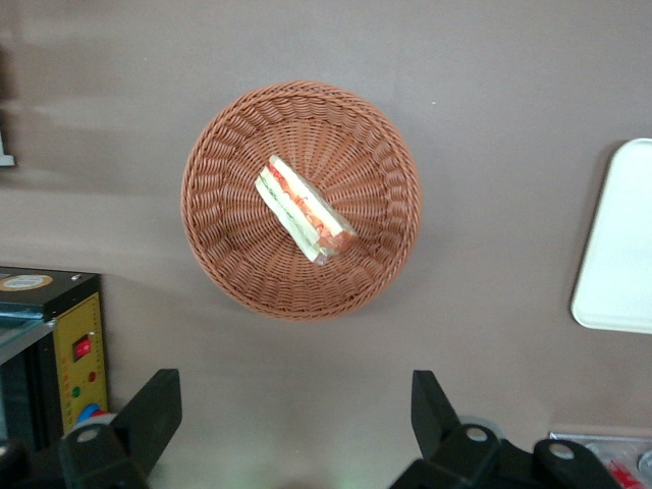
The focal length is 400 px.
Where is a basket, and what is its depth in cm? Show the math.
Position in the image: (219, 256)
Edge pixels: (216, 116), (385, 285)
Size in pixels = sqrt((385 - 216)^2 + (285 - 116)^2) = 239 px
Actual size: about 29.0 cm
Depth = focal length * actual size / size in pixels = 400 * 29.0 / 239 = 48.5 cm
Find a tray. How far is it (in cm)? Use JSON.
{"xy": [621, 256], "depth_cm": 54.8}
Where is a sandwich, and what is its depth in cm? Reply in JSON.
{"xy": [304, 209], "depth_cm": 44.1}
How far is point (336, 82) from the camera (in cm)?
49.8
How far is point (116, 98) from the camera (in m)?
0.505
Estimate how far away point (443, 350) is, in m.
0.591
